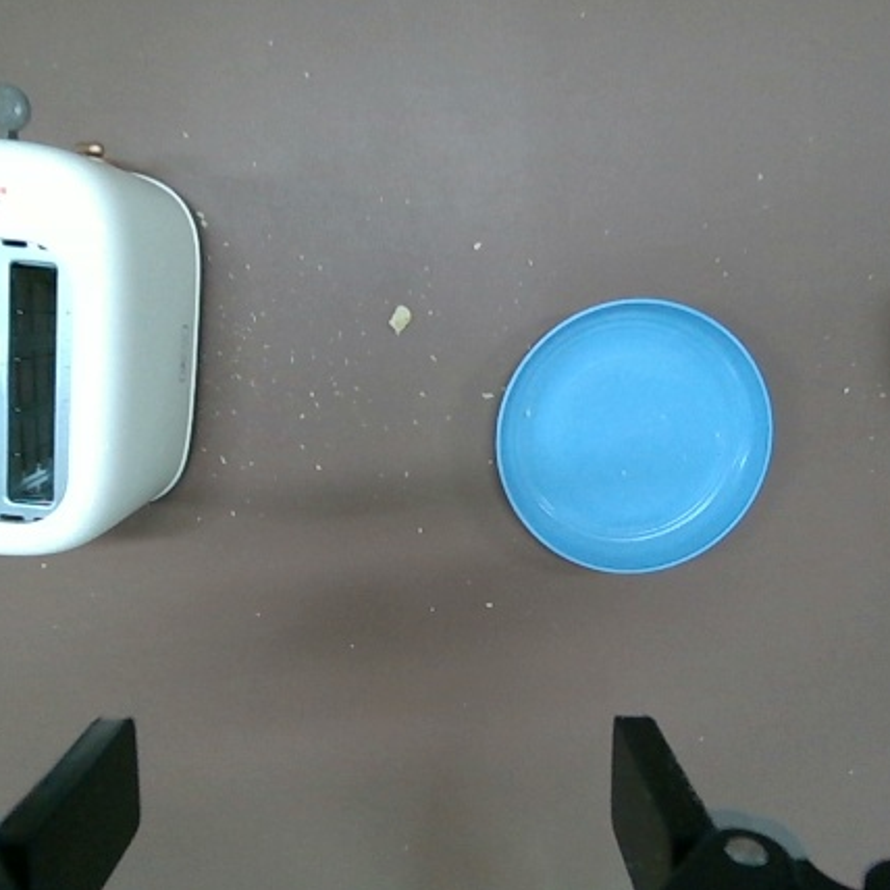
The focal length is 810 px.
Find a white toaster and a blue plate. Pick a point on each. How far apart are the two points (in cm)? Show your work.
White toaster: pixel (28, 367), depth ≈ 44.9 cm
Blue plate: pixel (637, 414), depth ≈ 58.6 cm
Difference across the image ≈ 37.7 cm
Depth difference = 58.6 − 44.9 = 13.7 cm
Distance = √(difference across the image² + depth difference²) = √(37.7² + 13.7²) = 40.1 cm
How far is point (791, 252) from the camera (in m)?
0.574
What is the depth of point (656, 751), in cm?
13.2
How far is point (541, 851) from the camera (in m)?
0.649
